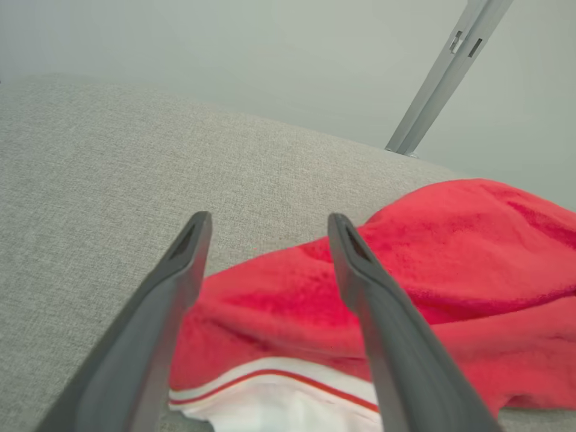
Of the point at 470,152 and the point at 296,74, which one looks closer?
the point at 296,74

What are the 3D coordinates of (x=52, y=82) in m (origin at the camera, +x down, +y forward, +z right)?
(-0.156, 0.305, -0.275)

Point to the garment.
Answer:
[443, 270]

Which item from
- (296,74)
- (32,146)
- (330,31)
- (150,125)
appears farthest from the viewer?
(296,74)

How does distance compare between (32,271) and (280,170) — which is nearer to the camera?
(32,271)

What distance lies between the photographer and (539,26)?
555 millimetres

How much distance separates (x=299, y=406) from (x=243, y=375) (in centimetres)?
3.1

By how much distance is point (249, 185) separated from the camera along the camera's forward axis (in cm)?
25.3

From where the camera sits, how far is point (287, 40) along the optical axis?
56.7 centimetres

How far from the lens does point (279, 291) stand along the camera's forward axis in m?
0.162

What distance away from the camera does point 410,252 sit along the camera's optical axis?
0.207 meters

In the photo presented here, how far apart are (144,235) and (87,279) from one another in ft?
0.141

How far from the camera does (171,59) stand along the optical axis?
58.9cm

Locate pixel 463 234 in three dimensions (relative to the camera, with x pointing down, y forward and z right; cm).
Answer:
(1.3, 22.2, 12.4)

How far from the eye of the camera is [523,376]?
178 millimetres

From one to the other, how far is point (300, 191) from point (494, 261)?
5.89 inches

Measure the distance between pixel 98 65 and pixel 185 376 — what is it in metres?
0.719

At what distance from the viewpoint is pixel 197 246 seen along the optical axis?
3.48 inches
